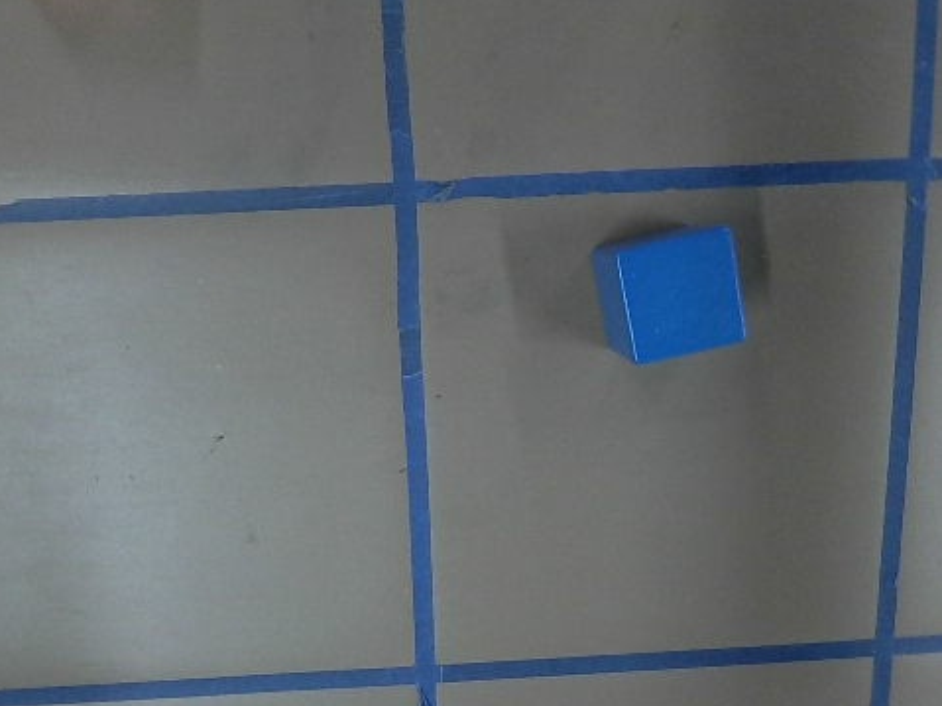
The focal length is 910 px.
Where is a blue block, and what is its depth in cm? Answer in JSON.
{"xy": [669, 292], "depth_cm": 38.0}
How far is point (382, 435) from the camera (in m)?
0.440
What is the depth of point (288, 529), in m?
0.449
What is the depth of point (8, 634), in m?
0.455
